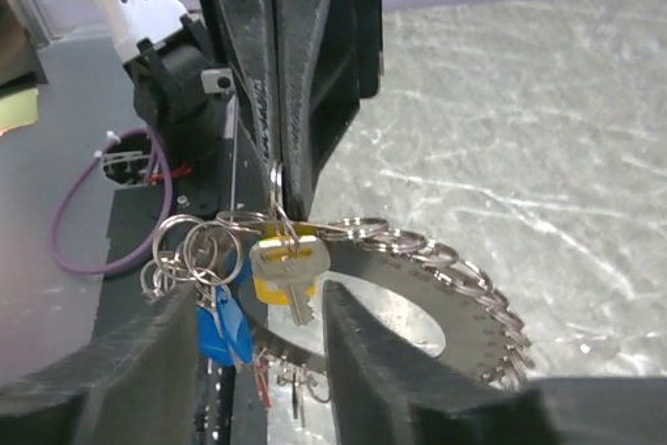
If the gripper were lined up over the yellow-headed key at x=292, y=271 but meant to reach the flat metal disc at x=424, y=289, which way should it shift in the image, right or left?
right

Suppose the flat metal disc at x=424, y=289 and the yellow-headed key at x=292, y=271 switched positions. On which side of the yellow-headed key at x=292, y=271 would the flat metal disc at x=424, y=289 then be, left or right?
left

